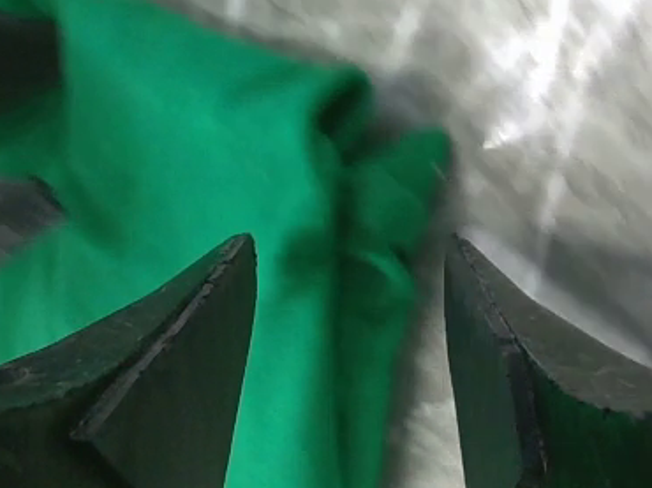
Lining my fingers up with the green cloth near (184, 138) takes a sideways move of 0.05 m to the left.
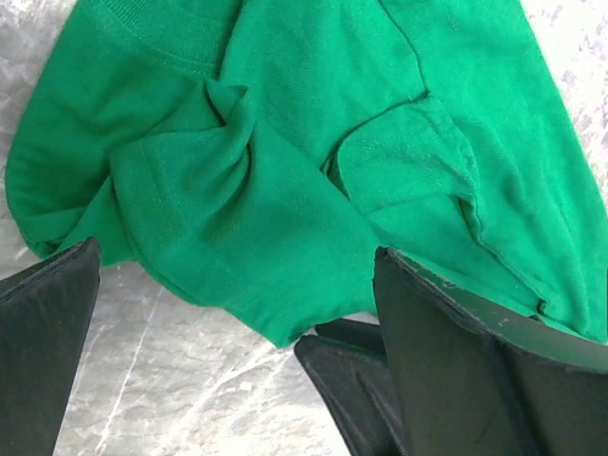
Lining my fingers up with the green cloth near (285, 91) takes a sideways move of 0.02 m to the right.
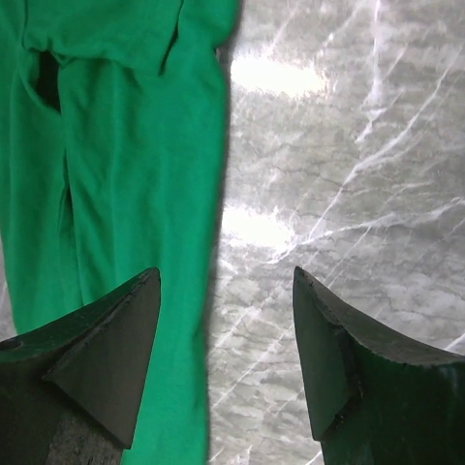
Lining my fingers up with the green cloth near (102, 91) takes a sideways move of 0.08 m to the left.
